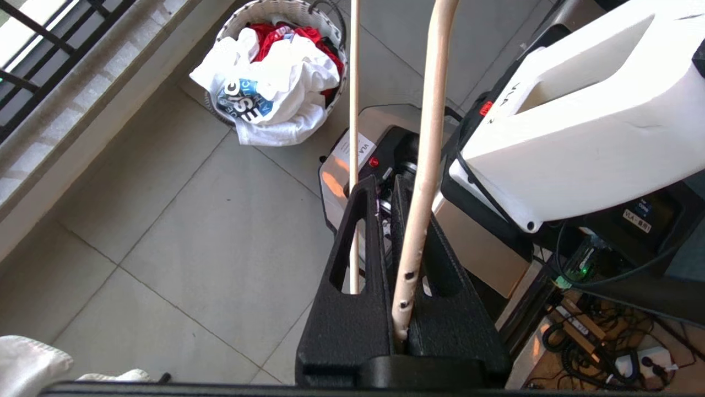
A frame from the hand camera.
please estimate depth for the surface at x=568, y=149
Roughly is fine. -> 29 centimeters
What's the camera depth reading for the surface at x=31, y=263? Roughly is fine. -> 112 centimeters
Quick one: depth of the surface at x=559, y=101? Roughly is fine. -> 30 centimeters
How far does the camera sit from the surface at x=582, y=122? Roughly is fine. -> 25 centimeters
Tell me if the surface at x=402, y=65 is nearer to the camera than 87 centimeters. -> nope
